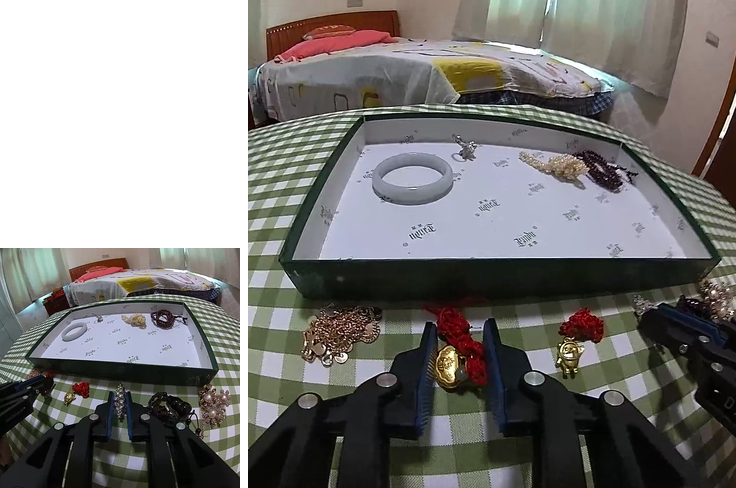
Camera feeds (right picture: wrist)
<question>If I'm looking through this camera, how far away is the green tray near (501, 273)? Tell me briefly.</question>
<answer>It's about 128 mm away.</answer>
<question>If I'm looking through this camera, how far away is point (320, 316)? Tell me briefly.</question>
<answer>It's about 115 mm away.</answer>
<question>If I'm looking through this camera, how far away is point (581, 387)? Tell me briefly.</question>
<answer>It's about 119 mm away.</answer>
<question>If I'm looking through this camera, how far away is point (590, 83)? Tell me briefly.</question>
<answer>It's about 1161 mm away.</answer>
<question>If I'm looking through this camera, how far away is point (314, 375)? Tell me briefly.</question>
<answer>It's about 95 mm away.</answer>
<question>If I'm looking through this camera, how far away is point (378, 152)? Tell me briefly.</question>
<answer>It's about 246 mm away.</answer>
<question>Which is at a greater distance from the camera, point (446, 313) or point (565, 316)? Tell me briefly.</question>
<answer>Point (565, 316), by depth.</answer>
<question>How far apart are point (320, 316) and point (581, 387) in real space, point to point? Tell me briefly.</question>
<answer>Straight line: 145 mm.</answer>
